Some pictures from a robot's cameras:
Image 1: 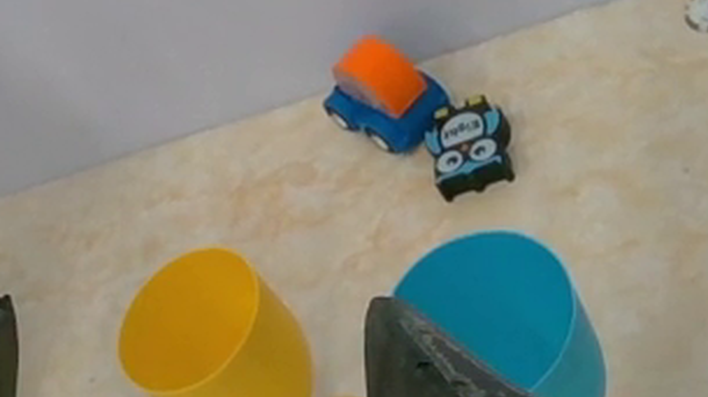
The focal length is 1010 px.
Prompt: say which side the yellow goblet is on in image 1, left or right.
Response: left

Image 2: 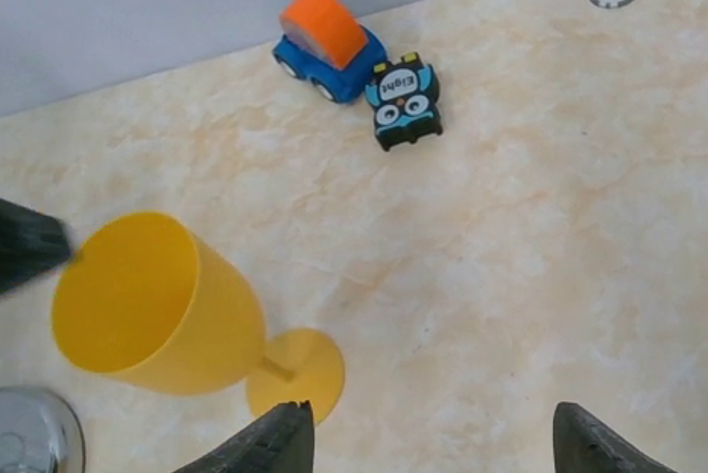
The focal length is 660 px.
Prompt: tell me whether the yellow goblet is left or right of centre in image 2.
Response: left

